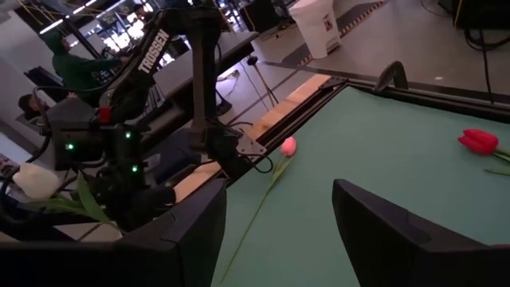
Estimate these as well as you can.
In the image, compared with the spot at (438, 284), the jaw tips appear higher.
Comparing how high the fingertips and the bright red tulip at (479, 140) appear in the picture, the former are lower.
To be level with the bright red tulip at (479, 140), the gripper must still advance 0.267 m.
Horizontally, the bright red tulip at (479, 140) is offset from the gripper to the right.
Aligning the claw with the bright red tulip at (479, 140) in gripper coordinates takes 0.322 m to the right and 0.074 m down.
